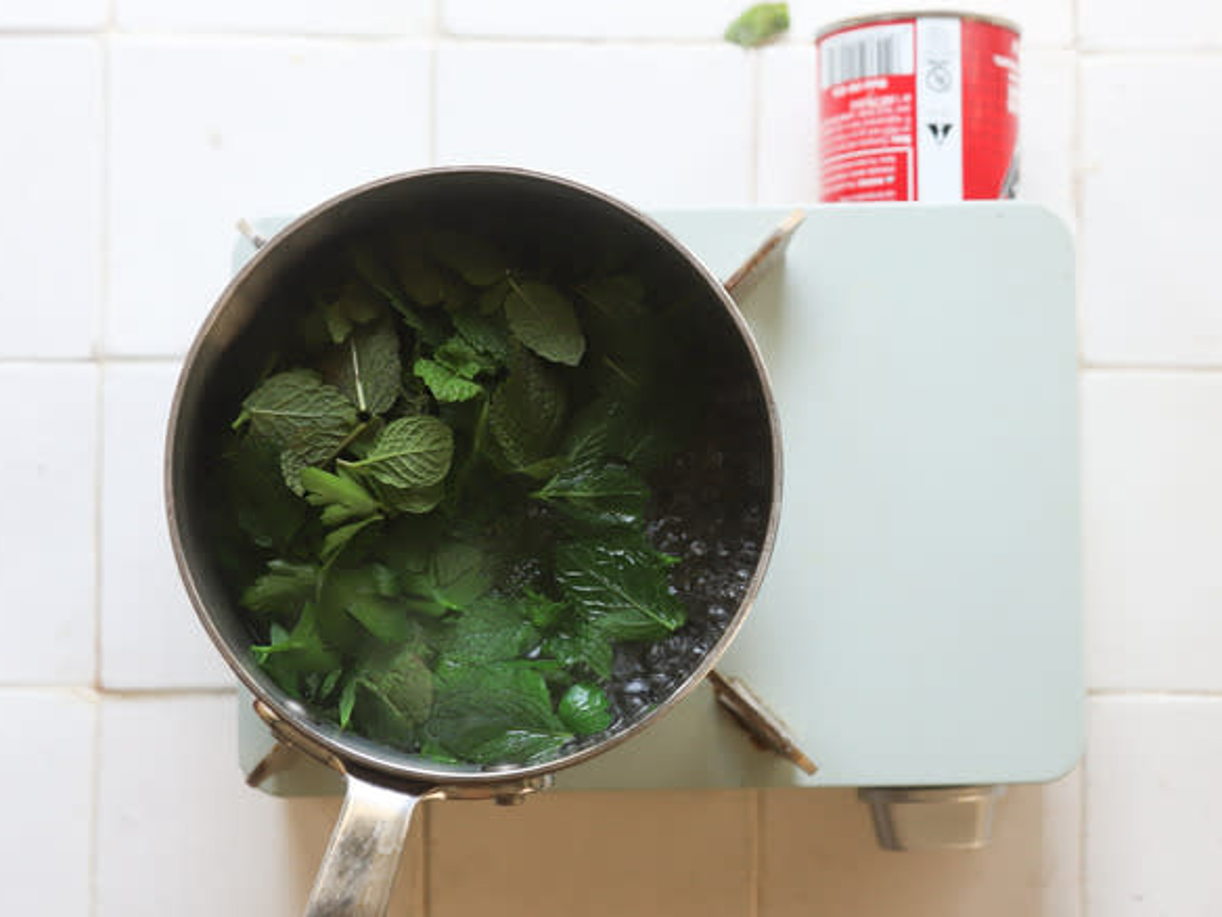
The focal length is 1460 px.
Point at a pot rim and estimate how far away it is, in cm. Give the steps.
Location: (352, 744)
Edge pixels: (348, 769), (603, 195)
Span in the image = √((603 - 348)² + (769 - 195)²) = 628 px
Real span ≈ 18.5 cm
Depth = focal length · real span / span in the image = 1460 · 18.5 / 628 = 43.0 cm
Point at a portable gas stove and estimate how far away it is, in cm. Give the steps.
Location: (884, 524)
Edge pixels: (796, 781), (997, 204)
Span in the image = √((997 - 796)² + (781 - 204)²) = 611 px
Real span ≈ 20.8 cm
Depth = focal length · real span / span in the image = 1460 · 20.8 / 611 = 49.7 cm
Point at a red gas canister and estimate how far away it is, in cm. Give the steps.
Location: (919, 107)
Edge pixels: (821, 128), (1015, 88)
Span in the image = √((1015 - 821)² + (128 - 88)²) = 198 px
Real span ≈ 6.9 cm
Depth = focal length · real span / span in the image = 1460 · 6.9 / 198 = 50.9 cm
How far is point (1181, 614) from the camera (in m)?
0.57
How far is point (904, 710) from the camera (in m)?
0.49
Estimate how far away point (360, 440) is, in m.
0.47
